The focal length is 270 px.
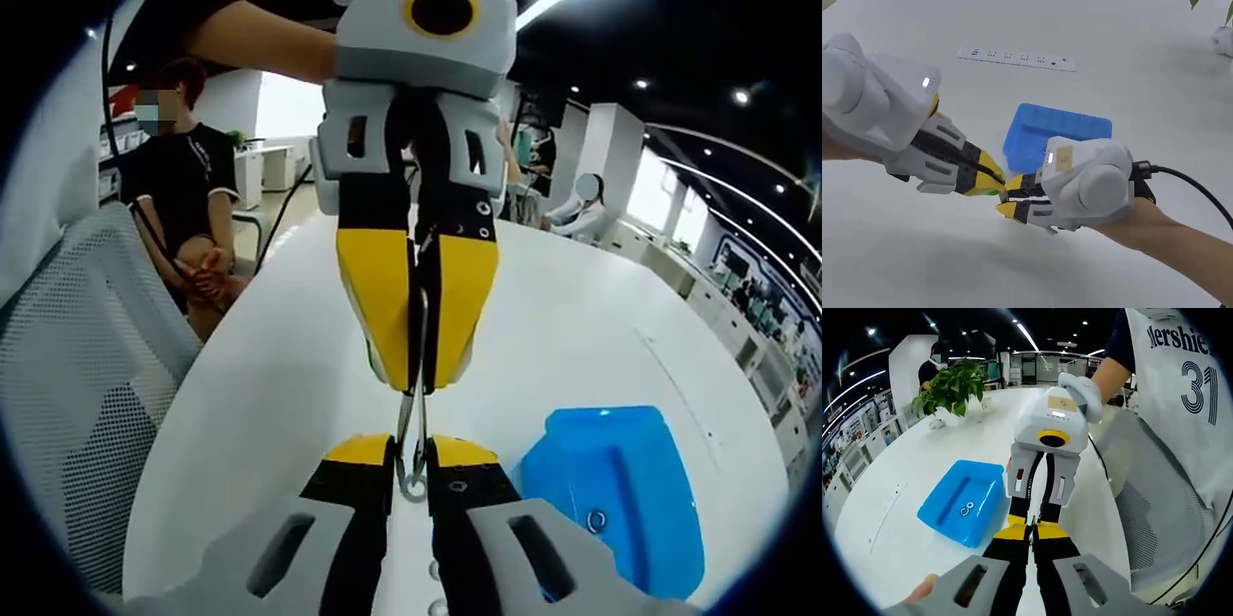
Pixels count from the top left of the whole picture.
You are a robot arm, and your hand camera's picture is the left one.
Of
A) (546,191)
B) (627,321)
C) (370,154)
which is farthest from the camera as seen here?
(546,191)

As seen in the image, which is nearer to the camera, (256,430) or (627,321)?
(256,430)

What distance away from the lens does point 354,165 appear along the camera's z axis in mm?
79

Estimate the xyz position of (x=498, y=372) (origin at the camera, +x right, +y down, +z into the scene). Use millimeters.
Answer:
(76, 52, 229)

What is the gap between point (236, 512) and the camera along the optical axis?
0.320 feet

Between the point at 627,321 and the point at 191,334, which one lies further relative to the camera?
the point at 627,321

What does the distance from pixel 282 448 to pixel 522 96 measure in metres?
2.162

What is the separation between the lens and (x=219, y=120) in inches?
105.79

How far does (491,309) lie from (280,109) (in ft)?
16.112

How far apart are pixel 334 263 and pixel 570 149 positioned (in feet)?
15.956

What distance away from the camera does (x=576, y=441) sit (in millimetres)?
151

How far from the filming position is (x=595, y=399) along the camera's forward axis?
21.3 cm

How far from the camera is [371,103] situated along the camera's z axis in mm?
86

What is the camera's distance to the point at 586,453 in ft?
0.523

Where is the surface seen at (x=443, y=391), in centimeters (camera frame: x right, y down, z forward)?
(2.4, 6.0, 20.4)

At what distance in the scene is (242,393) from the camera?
165 millimetres

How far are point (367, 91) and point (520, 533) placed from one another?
0.530 feet

